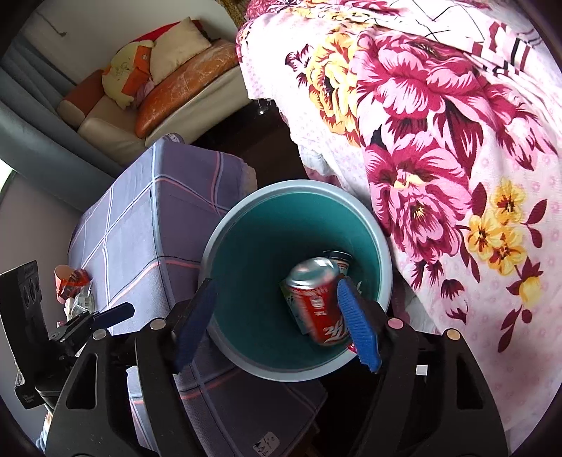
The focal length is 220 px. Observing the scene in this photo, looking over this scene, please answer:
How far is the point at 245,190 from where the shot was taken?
52.0cm

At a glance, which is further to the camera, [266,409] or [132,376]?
[266,409]

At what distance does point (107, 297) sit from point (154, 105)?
0.95 m

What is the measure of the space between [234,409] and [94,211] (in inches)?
22.67

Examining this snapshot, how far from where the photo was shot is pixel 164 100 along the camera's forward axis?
2.566 ft

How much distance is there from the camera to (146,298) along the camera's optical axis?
0.22 meters

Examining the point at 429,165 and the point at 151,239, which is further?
the point at 151,239

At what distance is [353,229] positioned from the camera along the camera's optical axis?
0.866 ft

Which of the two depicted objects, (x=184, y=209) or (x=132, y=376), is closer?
(x=132, y=376)

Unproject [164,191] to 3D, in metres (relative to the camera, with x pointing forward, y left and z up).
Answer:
(0.304, 0.178, 0.055)

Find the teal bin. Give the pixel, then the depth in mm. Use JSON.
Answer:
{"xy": [299, 225], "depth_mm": 345}

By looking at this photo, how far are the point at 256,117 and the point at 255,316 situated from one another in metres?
1.09

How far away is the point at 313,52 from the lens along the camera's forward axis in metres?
0.18

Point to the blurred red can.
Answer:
[316, 306]

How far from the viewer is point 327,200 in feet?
0.84

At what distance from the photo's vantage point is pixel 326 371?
16.7cm

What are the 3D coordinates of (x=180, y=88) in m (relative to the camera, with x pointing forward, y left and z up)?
(0.769, 0.447, 0.632)

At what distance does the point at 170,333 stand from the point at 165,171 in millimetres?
331

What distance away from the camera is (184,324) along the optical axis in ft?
0.24
